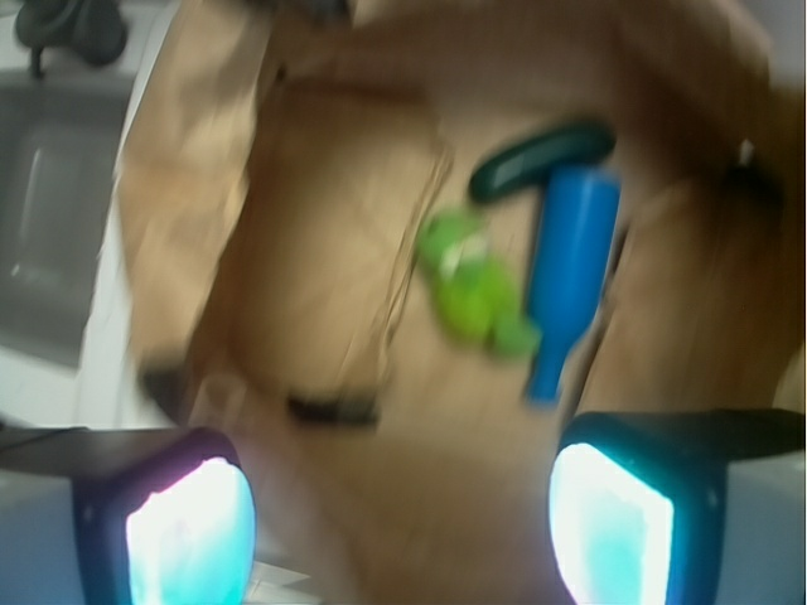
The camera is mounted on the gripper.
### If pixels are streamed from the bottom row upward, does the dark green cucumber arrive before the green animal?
no

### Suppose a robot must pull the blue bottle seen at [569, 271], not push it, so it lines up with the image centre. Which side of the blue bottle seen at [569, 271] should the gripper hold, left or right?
left

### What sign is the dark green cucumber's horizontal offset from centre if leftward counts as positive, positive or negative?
negative

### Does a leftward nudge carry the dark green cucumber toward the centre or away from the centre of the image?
toward the centre

